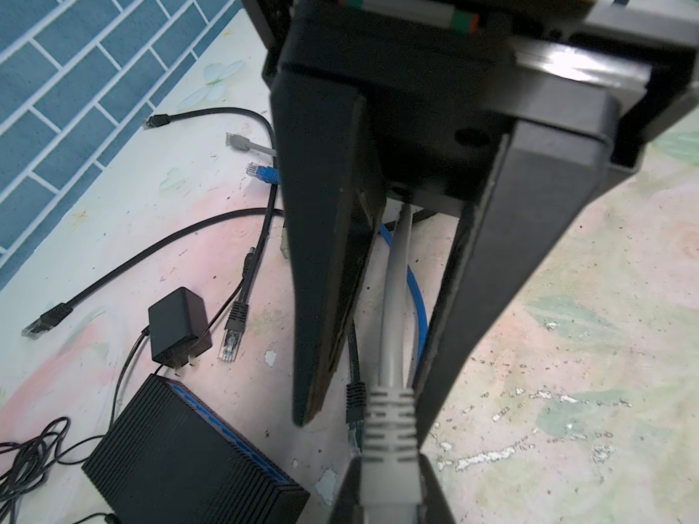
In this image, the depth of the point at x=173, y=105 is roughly 55.6 cm.
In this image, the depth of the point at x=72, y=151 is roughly 52.1 cm.
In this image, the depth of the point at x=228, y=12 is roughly 68.9 cm.
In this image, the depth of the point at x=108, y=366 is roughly 32.2 cm.
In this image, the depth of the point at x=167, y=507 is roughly 20.2 cm.
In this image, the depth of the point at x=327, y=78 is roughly 7.4 cm.
